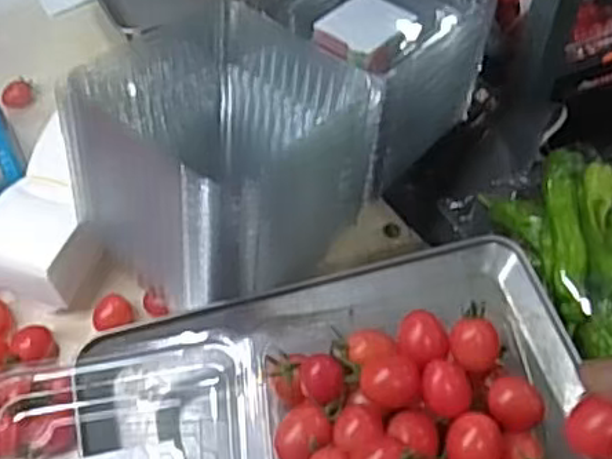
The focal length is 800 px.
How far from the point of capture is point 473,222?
710mm

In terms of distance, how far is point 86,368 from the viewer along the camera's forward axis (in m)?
0.550

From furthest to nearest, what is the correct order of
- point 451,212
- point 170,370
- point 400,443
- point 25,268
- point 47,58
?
point 47,58
point 451,212
point 25,268
point 170,370
point 400,443

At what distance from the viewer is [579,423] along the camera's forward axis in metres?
0.374

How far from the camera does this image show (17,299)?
0.725 meters

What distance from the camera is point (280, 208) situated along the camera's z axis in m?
0.707

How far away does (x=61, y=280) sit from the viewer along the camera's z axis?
65.4cm

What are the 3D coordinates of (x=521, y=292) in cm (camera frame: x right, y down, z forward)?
(15.6, 4.5, 58.3)

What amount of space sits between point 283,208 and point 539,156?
24.2 centimetres

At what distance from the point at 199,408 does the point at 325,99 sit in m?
0.256

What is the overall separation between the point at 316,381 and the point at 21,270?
288mm

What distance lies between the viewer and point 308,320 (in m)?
0.586

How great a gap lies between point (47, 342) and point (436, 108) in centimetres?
38.2

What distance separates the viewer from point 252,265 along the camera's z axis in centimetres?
74.0

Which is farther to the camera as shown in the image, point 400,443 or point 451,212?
point 451,212

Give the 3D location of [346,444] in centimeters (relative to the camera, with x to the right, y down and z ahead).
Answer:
(2.3, 12.0, 46.5)

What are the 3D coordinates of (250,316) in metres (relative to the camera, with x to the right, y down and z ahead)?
(-0.040, 0.061, 0.588)

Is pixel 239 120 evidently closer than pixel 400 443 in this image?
No

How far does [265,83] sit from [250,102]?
2.6 cm

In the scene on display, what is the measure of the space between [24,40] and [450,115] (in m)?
0.488

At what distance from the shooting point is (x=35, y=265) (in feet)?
2.135

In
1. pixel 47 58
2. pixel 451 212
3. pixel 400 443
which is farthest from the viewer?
pixel 47 58

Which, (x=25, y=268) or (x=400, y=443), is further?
(x=25, y=268)
